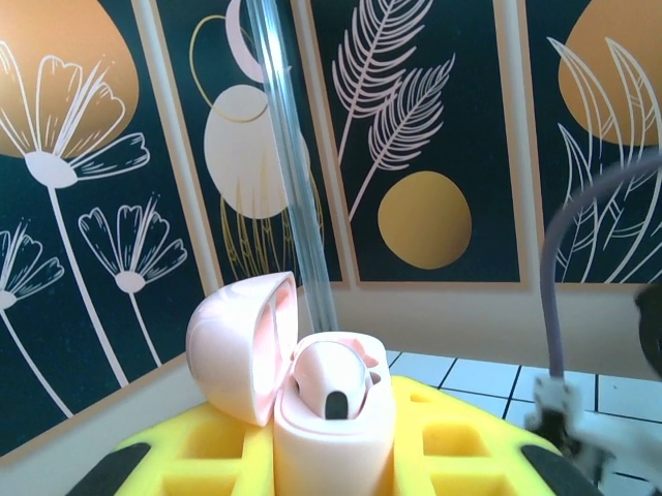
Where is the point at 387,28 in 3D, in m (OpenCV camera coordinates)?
(0.098, -0.372, 0.681)

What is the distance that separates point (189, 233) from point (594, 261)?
0.624 m

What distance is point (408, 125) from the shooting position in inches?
27.89

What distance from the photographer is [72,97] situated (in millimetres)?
515

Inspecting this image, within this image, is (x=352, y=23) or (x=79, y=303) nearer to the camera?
(x=79, y=303)

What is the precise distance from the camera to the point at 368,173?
775mm

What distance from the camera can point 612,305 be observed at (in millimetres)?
610

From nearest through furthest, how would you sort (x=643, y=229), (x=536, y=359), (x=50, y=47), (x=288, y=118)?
(x=50, y=47) < (x=643, y=229) < (x=536, y=359) < (x=288, y=118)

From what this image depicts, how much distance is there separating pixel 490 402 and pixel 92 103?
26.38 inches

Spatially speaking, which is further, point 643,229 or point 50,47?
point 643,229

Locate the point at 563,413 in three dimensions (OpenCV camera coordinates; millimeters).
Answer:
(126, 88, 217)

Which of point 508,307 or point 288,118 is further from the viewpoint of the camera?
point 288,118

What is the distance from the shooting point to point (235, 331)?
0.068 metres

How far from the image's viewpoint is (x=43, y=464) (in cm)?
47.2

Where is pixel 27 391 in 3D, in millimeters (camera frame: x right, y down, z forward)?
(-344, 161, 462)

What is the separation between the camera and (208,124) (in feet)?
2.270

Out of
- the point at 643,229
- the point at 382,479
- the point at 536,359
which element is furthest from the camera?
the point at 536,359

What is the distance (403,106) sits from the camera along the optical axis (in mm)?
704

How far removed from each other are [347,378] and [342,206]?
0.769 metres

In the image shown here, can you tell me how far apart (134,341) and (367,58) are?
594 mm

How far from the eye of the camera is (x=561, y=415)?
21.8cm

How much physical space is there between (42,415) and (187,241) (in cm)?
29.4
